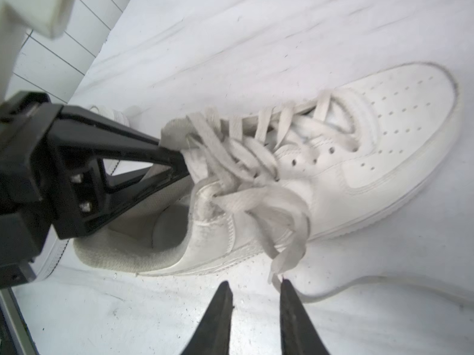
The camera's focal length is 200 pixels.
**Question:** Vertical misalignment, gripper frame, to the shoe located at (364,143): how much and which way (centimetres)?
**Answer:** up by 4.6 cm

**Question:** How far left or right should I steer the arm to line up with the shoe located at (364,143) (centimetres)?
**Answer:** right by 7.2 cm

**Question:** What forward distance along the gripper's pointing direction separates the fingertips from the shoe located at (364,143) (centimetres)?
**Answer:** 6.8 cm

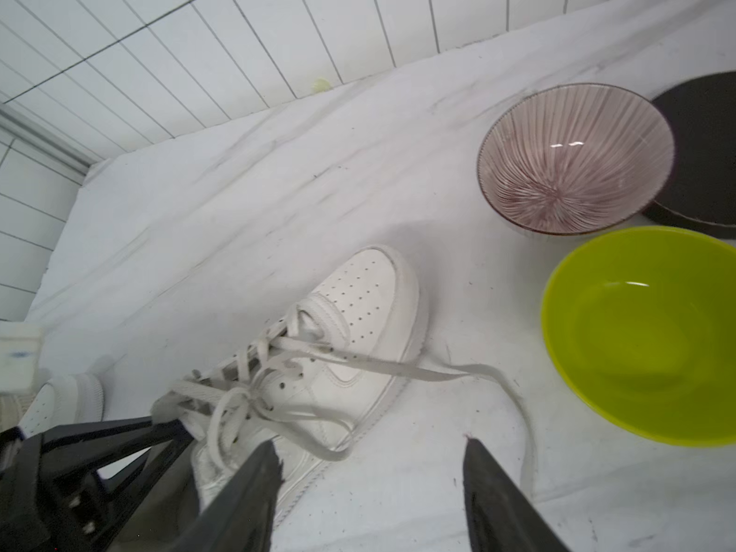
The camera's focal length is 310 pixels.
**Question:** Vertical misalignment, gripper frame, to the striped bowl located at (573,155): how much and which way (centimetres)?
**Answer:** up by 5.8 cm

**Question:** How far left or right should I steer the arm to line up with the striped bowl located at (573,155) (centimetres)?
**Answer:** right by 16.2 cm

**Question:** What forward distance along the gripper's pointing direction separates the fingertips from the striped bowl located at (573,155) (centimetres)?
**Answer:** 20.5 cm

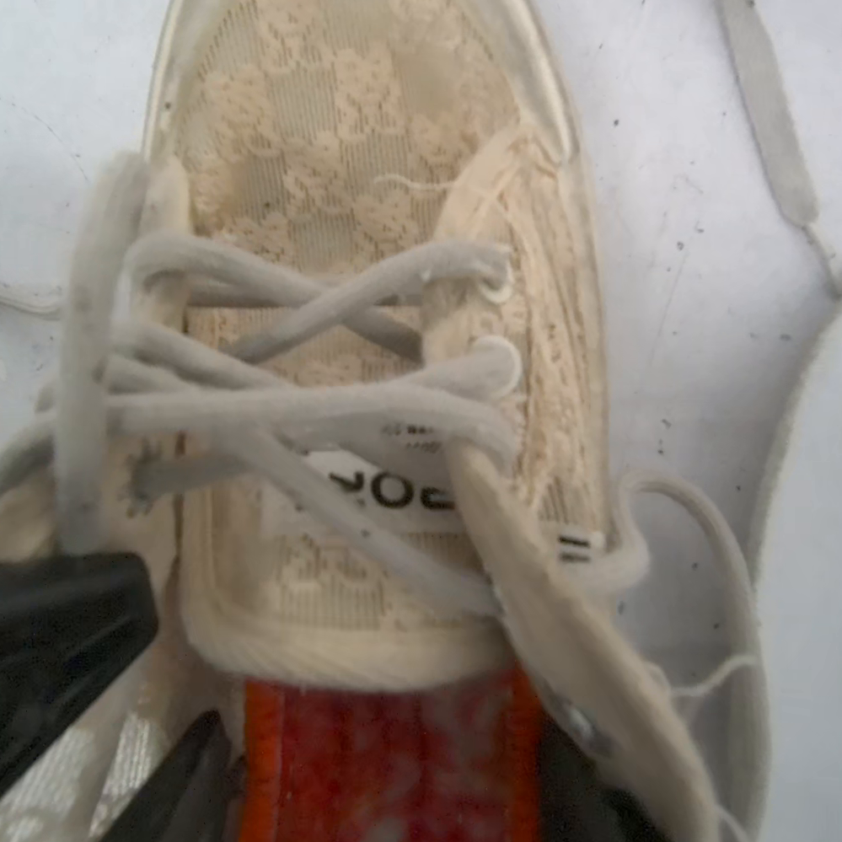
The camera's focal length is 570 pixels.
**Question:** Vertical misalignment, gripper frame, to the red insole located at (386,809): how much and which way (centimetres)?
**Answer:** down by 0.8 cm

